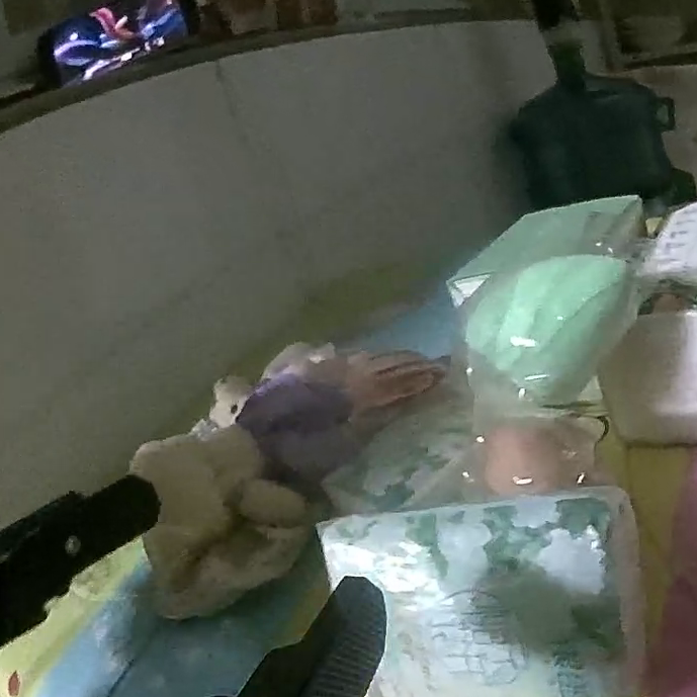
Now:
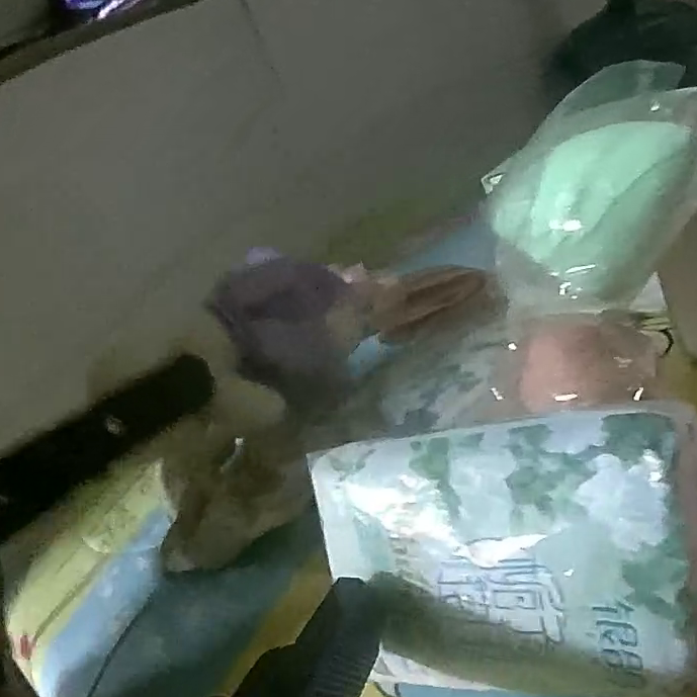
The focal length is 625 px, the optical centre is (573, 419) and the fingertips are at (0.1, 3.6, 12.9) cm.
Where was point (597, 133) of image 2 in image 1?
[549, 263]
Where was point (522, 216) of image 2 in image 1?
[490, 336]
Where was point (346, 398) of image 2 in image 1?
[333, 471]
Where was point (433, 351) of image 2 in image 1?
[405, 432]
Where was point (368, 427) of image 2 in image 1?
[353, 496]
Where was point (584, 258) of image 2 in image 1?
[538, 369]
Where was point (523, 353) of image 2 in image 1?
[489, 445]
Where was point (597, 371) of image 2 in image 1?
[548, 461]
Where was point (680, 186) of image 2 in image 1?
[617, 311]
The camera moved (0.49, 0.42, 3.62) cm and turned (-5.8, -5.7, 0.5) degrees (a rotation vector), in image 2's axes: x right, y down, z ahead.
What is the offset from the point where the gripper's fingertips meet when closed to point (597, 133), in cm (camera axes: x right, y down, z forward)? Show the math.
In image 1: (549, 263)
Lens distortion: too large to triangulate
Depth by eye ≈ 13.2 cm
Right of the camera ≈ 0.5 cm
Down from the camera ≈ -6.5 cm
Offset = (right, down, depth) - fingertips = (0.5, -6.5, 13.2) - (0.1, 3.6, 12.9) = (0.4, -10.1, 0.3) cm
Between the fingers? no
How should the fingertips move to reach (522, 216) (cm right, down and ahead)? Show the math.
In image 1: (490, 336)
Lens distortion: too large to triangulate
Depth by eye ≈ 14.0 cm
Right of the camera ≈ -1.2 cm
Down from the camera ≈ -4.7 cm
Offset = (right, down, depth) - fingertips = (-1.2, -4.7, 14.0) - (0.1, 3.6, 12.9) = (-1.3, -8.3, 1.1) cm
Between the fingers? no
